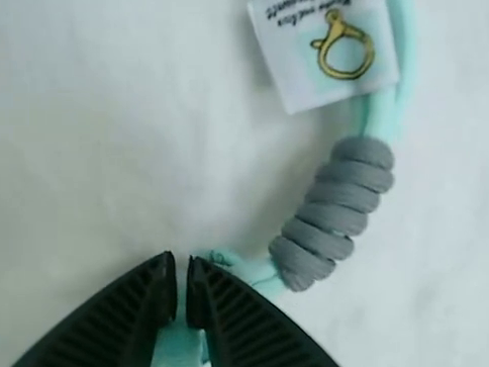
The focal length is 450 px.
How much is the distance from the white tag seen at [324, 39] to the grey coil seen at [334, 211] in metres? About 0.044 metres.
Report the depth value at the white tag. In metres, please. About 0.116 metres.
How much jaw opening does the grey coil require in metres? About 0.017 metres.
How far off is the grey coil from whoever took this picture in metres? About 0.118 metres.
